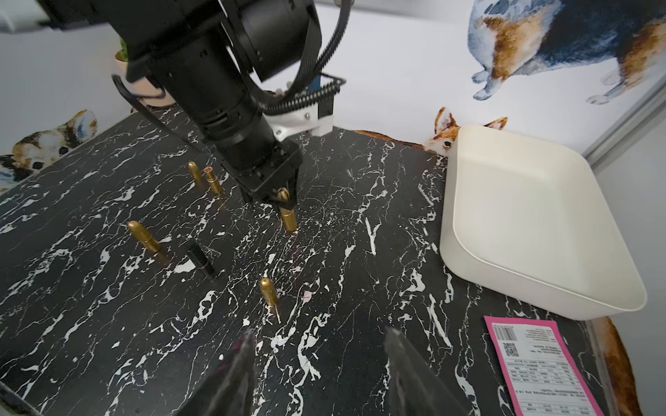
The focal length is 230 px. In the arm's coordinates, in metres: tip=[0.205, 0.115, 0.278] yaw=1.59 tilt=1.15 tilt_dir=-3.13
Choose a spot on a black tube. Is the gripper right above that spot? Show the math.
Black tube: pixel (199, 257)
Where the gripper would land: (321, 393)
Error right in the picture ≈ -0.187 m
Error up in the picture ≈ 0.152 m
Picture right, in the arm's axes = (cos(yaw), sin(yaw)) = (cos(1.59), sin(1.59)) = (-0.019, 1.000)
Picture up, in the arm's axes = (-sin(yaw), cos(yaw)) = (-1.000, -0.019)
Move = error right * picture right + error up * picture up = -0.187 * (-0.019, 1.000) + 0.152 * (-1.000, -0.019) = (-0.148, -0.190) m
Target = tip + move = (0.205, 0.115) + (-0.148, -0.190) = (0.057, -0.075) m
Distance to move = sqrt((-0.148)^2 + (-0.190)^2) = 0.241 m
Lined up (within 0.02 m)? 0.241 >= 0.02, so no
